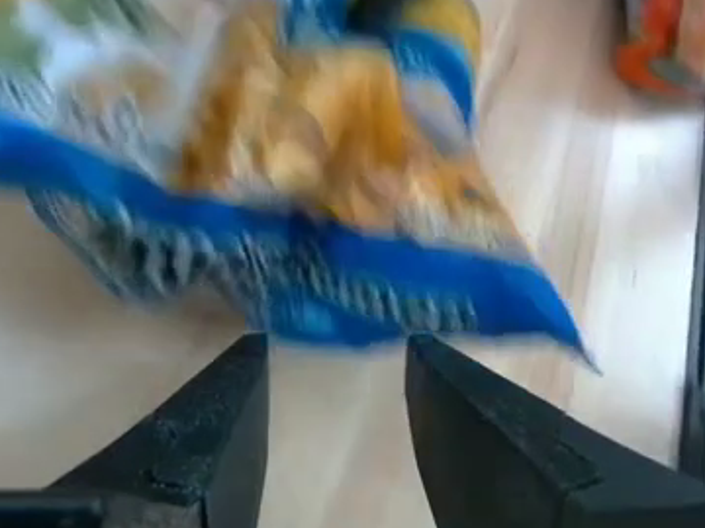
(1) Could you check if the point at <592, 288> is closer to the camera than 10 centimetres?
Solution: No
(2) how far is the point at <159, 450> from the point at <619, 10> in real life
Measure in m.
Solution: 0.312 metres
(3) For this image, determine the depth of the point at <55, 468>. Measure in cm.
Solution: 10.3 centimetres
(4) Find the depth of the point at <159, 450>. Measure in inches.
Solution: 2.5 inches
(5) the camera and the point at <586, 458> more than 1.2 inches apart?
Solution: Yes
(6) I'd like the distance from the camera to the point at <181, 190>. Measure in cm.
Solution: 9.1 centimetres
